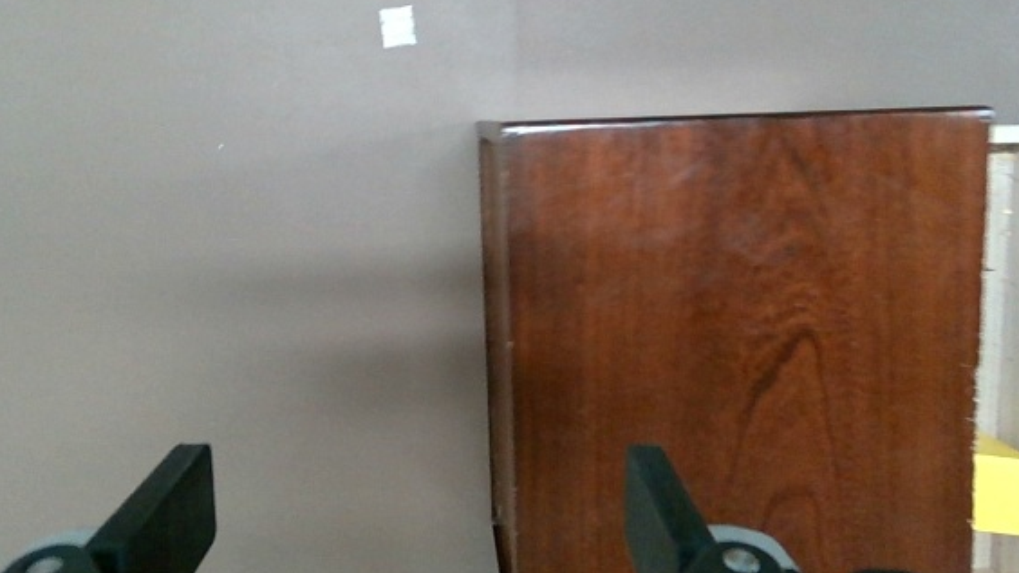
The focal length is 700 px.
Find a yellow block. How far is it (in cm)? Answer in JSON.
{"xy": [1003, 470], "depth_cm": 42.2}
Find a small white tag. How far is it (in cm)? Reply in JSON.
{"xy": [396, 22], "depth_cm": 54.0}
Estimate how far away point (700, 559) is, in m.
0.108
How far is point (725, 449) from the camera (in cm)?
37.0
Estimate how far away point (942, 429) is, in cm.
37.7
